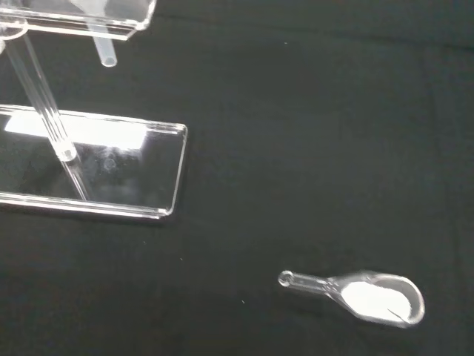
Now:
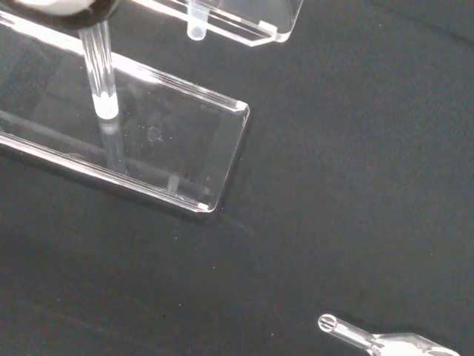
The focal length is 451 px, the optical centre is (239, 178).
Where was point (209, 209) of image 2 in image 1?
[167, 211]
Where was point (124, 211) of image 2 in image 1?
[95, 230]
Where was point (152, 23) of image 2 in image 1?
[92, 82]
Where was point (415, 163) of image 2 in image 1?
[337, 138]
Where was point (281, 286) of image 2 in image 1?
[243, 260]
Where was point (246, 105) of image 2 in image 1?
[183, 125]
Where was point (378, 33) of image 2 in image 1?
[284, 47]
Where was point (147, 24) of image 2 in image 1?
[89, 84]
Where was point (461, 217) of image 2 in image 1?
[387, 171]
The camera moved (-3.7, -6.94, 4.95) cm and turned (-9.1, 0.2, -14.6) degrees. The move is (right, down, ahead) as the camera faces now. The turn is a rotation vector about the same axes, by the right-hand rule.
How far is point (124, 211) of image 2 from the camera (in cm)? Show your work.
In image 1: (95, 230)
Lens distortion: small
With the camera's turn undone = (95, 230) rotated by (9.1, -0.2, 14.6) degrees = (94, 121)
Disparity in y = 121 − 211 = -90 px
Pixels from centre = 121 − 178 = -57 px
Depth = (focal length × move down − pixels from centre × move ahead) / disparity = (451 × (-6.94) − (-57) × 4.95) / (-90) = (-3129.94 − (-282.15)) / (-90) = -2847.79 / (-90) = 31.6 cm
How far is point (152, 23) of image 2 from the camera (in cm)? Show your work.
In image 1: (92, 82)
Lens distortion: small
With the camera's turn undone = (92, 82) rotated by (9.1, -0.2, 14.6) degrees = (122, -33)
Disparity in y = -33 − 23 = -56 px
Pixels from centre = -33 − 178 = -211 px
Depth = (focal length × move down − pixels from centre × move ahead) / disparity = (451 × (-6.94) − (-211) × 4.95) / (-56) = (-3129.94 − (-1044.45)) / (-56) = -2085.49 / (-56) = 37.2 cm
